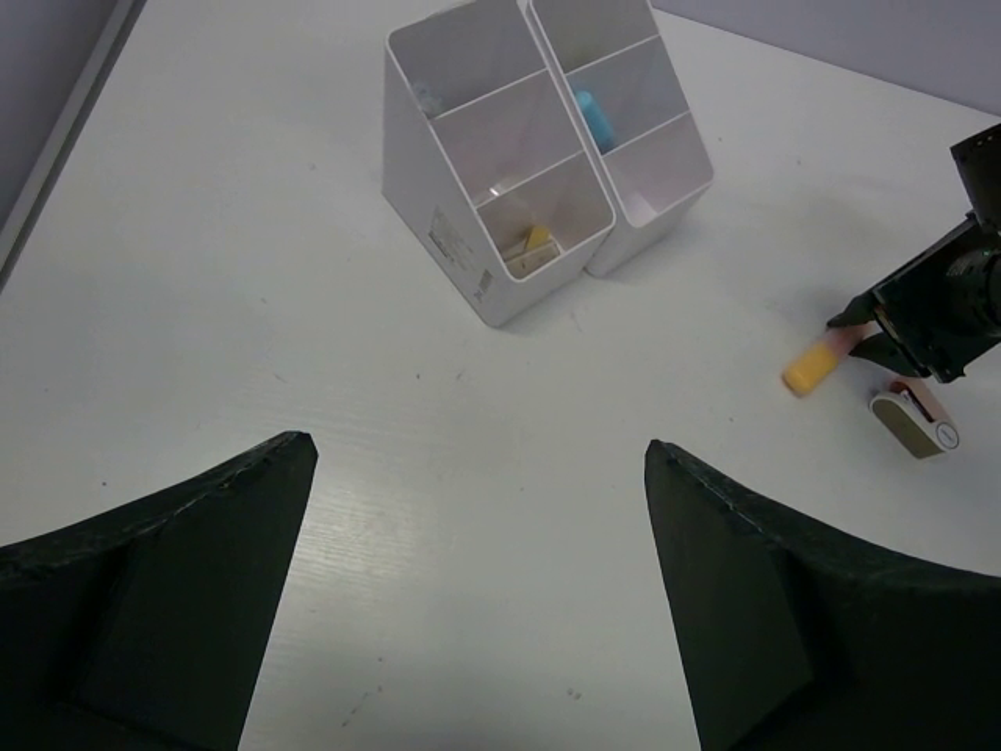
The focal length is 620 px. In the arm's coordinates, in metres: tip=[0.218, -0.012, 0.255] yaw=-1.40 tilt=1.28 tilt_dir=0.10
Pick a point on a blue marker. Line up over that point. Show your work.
Blue marker: at (599, 125)
Going straight down, the gripper lands at: (397, 558)
Error right in the image: about 0.111 m
Error up in the image: about 0.278 m
Image right, in the arm's axes = (cos(yaw), sin(yaw)) = (cos(-1.40), sin(-1.40)) = (0.170, -0.985)
Image up, in the arm's axes = (-sin(yaw), cos(yaw)) = (0.985, 0.170)
Move = error right * image right + error up * image up = 0.111 * (0.170, -0.985) + 0.278 * (0.985, 0.170) = (0.293, -0.062) m
Goal = tip + move = (0.218, -0.012) + (0.293, -0.062) = (0.511, -0.074) m
Length of the move = sqrt(0.293^2 + (-0.062)^2) = 0.299 m
Lined up before moving (within 0.02 m)? 0.299 >= 0.02, so no
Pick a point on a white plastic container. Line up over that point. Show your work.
White plastic container: at (488, 163)
Going straight down, the gripper lands at: (397, 558)
Error right in the image: about 0.043 m
Error up in the image: about 0.266 m
Image right, in the arm's axes = (cos(yaw), sin(yaw)) = (cos(-1.40), sin(-1.40)) = (0.170, -0.985)
Image up, in the arm's axes = (-sin(yaw), cos(yaw)) = (0.985, 0.170)
Move = error right * image right + error up * image up = 0.043 * (0.170, -0.985) + 0.266 * (0.985, 0.170) = (0.269, 0.003) m
Goal = tip + move = (0.218, -0.012) + (0.269, 0.003) = (0.487, -0.009) m
Length of the move = sqrt(0.269^2 + 0.003^2) = 0.269 m
Lined up before moving (within 0.02 m)? 0.269 >= 0.02, so no
